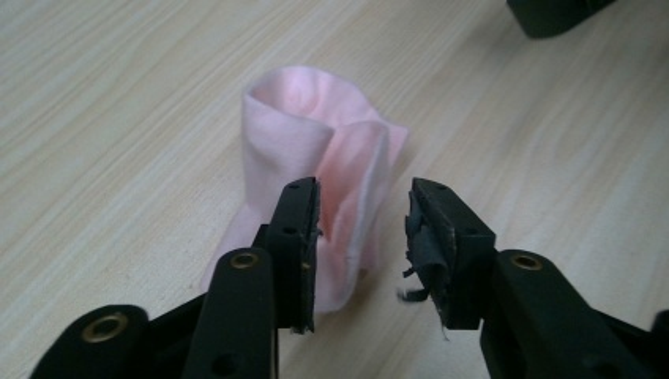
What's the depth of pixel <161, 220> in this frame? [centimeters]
About 14.7 cm.
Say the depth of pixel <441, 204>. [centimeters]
8.3 cm, roughly.
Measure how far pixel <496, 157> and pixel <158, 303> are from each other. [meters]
About 0.156 m, straight-line.
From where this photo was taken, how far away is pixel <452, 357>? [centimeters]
12.4 cm, roughly.
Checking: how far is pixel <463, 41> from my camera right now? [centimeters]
Its depth is about 18.0 cm.
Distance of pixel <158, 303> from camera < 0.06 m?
no
